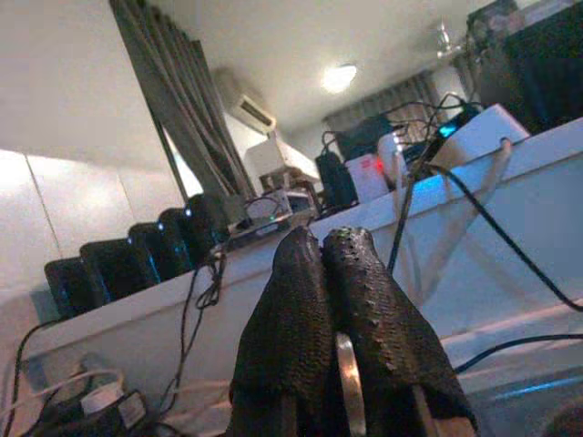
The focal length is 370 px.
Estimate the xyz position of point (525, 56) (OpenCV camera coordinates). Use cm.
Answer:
(31.2, -22.1, 49.9)

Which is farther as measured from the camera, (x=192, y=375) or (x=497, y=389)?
(x=192, y=375)

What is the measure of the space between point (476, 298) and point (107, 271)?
0.56 meters

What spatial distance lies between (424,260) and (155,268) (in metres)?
0.42

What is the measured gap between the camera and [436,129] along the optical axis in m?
0.45

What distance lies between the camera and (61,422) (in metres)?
0.48

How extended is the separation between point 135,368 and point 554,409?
0.54 meters

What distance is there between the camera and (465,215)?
42.6 centimetres

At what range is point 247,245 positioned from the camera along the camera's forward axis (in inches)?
17.63

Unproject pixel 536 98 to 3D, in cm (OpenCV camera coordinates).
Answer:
(32.5, -16.2, 49.5)

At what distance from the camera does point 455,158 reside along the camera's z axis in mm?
413

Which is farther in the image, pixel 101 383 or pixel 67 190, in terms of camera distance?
pixel 67 190

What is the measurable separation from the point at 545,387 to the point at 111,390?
0.52m

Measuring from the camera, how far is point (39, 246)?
70.4 cm

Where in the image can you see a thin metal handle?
[346,388]

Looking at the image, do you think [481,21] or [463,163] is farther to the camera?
[481,21]

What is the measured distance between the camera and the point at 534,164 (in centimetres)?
40.5

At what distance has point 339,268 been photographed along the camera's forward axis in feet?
0.25
